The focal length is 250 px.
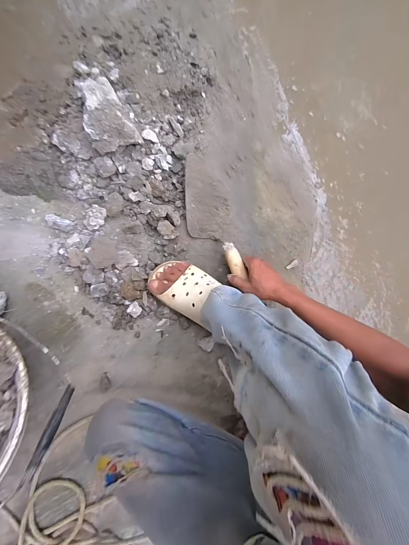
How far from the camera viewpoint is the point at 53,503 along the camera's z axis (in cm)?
55.8

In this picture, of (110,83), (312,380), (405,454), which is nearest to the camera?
(405,454)

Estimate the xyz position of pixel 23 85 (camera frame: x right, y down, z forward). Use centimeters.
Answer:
(-41.4, -42.8, 54.7)

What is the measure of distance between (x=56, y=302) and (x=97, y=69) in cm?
54.5

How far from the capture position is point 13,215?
549 millimetres

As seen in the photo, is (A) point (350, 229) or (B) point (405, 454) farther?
(A) point (350, 229)

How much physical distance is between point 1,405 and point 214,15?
3.089ft

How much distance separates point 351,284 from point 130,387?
589 mm

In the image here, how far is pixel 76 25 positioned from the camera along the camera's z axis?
0.56 m

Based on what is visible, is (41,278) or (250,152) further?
(250,152)

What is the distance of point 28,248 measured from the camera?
1.817 feet

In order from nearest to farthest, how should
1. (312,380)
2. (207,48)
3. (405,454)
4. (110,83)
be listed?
(405,454) < (312,380) < (110,83) < (207,48)

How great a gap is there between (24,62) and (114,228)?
0.44 meters

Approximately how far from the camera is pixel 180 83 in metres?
0.55

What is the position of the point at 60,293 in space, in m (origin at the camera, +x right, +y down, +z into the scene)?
(-0.331, 0.046, 0.568)

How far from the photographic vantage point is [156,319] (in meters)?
0.60

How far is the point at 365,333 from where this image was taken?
38.2 cm

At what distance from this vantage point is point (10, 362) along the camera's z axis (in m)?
0.36

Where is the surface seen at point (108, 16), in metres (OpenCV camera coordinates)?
(-0.232, -0.619, 0.579)

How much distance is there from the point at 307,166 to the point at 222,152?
219 millimetres

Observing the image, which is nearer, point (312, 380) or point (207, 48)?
point (312, 380)

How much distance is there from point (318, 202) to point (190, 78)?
42.8 cm

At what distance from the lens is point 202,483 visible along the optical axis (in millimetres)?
335
